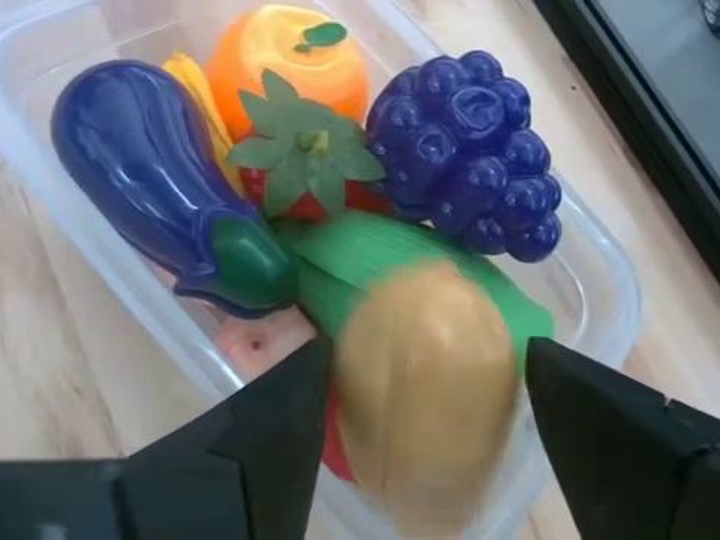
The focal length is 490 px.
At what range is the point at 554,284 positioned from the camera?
0.686ft

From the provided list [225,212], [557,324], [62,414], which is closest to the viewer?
[225,212]

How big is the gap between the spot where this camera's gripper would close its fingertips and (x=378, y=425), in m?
0.020

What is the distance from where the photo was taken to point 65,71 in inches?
6.92

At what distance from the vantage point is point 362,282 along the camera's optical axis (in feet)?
0.398

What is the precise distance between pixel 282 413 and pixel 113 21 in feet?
0.604

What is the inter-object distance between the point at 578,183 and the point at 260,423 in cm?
21.7

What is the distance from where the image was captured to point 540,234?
0.125 m

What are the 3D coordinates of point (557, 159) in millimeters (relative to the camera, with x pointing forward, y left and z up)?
(237, -98, 55)

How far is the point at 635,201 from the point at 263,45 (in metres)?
0.200

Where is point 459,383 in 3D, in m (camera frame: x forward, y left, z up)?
(0.095, -0.020, -0.022)

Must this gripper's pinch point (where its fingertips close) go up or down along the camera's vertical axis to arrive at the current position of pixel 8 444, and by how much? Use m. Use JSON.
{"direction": "down", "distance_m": 0.027}

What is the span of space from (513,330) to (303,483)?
7.3 centimetres

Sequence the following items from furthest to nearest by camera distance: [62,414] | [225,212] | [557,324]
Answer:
1. [557,324]
2. [62,414]
3. [225,212]

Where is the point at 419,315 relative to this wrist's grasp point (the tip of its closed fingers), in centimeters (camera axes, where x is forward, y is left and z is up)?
(-1.0, 0.3, 1.0)

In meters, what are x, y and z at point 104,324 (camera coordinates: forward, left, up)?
(0.150, 0.077, -0.017)

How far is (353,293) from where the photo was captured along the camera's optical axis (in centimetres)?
12.0

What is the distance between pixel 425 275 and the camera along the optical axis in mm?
106

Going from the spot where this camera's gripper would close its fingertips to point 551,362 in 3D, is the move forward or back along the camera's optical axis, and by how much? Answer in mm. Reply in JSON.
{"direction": "back", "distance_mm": 18}

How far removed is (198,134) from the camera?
0.120 meters

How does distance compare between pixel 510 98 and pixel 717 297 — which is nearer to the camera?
pixel 510 98

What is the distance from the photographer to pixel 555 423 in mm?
89

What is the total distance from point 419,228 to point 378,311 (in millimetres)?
38

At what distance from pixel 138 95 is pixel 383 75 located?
5.14 inches

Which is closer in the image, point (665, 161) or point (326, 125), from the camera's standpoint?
point (326, 125)

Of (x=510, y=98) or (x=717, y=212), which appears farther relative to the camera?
(x=717, y=212)

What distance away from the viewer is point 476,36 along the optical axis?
25.2 centimetres
